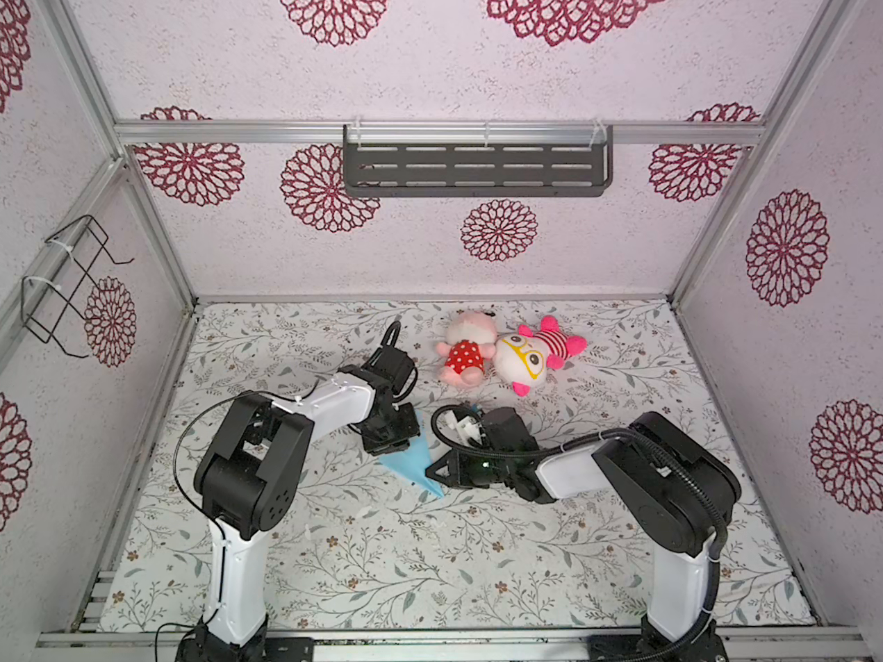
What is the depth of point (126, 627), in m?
0.792
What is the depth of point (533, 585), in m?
0.832
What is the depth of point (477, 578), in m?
0.840
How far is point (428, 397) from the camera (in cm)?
106.6
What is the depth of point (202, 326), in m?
1.194
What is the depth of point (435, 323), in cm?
119.5
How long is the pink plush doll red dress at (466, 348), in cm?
17.5
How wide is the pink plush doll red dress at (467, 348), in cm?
10.6
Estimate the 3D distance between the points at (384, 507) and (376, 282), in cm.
56.3
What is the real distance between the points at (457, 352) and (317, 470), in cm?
36.2
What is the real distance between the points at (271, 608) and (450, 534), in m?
0.307
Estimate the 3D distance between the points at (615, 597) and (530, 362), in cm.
42.9
